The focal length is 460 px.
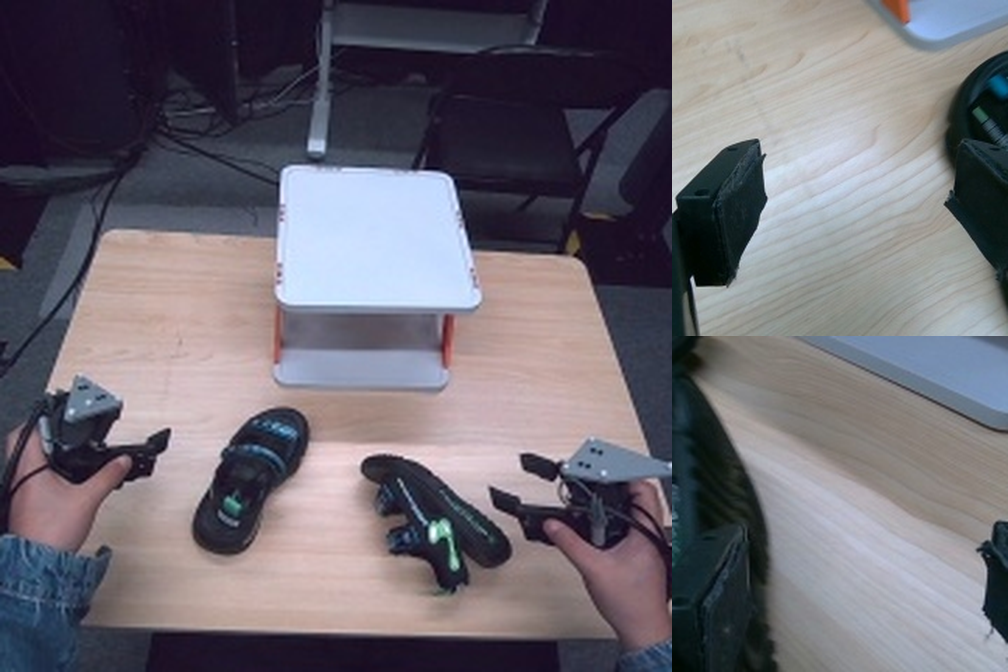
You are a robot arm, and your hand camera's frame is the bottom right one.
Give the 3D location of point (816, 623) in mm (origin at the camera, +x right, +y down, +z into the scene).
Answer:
(-10, 52, 195)

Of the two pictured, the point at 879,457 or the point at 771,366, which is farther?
the point at 771,366

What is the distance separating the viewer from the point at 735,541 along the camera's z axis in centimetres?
9.2

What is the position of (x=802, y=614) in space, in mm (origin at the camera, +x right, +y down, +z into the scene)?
(-16, 49, 197)

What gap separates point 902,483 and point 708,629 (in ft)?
0.616

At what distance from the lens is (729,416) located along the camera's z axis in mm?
283

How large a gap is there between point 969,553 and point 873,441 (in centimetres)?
8.9

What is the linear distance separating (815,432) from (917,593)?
0.388 ft

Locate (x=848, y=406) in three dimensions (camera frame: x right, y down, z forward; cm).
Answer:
(0.5, -6.2, 28.9)

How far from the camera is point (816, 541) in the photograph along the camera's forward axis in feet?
0.729

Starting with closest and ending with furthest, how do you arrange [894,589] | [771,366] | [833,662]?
[833,662]
[894,589]
[771,366]

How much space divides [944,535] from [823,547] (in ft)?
0.197

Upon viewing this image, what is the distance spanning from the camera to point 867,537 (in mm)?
224

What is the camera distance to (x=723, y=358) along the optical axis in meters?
0.324

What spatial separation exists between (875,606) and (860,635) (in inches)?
0.60

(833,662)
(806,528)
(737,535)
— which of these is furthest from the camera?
(806,528)

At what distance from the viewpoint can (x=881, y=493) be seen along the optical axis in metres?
0.242

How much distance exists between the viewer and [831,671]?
7.14 inches

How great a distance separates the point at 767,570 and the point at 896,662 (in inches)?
2.78

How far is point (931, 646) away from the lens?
188 millimetres

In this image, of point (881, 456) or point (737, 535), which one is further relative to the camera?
point (881, 456)

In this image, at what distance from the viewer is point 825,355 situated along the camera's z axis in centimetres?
32.5

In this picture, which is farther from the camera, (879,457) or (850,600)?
(879,457)
